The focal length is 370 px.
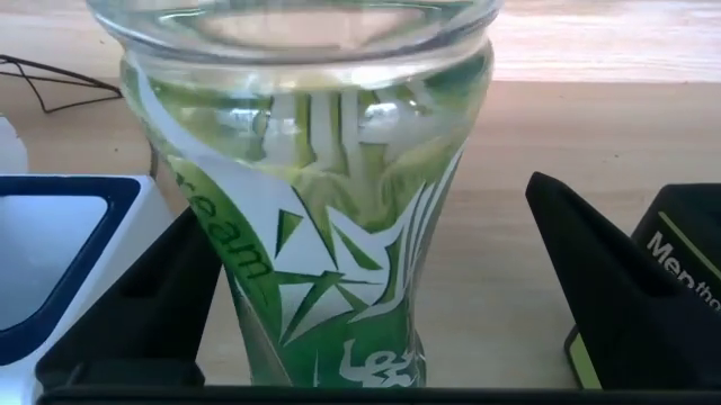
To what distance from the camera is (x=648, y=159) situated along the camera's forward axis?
12.64 inches

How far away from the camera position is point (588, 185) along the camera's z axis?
29.3cm

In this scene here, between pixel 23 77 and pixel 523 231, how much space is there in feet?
1.966

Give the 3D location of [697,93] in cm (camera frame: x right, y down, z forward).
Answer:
(38.6, -12.5, 41.6)

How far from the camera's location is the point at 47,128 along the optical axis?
14.91 inches

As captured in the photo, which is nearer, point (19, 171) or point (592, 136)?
point (19, 171)

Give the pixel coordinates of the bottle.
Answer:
(327, 225)

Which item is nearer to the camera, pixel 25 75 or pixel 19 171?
pixel 19 171

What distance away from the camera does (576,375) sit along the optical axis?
0.578ft

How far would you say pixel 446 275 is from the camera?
0.225 meters

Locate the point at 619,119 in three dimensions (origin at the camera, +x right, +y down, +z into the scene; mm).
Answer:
(266, -86, 375)

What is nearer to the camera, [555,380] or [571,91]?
[555,380]

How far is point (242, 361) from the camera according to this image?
0.185m

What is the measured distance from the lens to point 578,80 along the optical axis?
44.3cm

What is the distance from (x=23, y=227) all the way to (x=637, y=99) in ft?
1.752

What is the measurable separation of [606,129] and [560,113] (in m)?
0.047

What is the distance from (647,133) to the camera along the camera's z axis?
1.160 feet

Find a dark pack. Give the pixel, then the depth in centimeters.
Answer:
[695,241], 11.2 centimeters

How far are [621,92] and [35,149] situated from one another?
2.039 feet
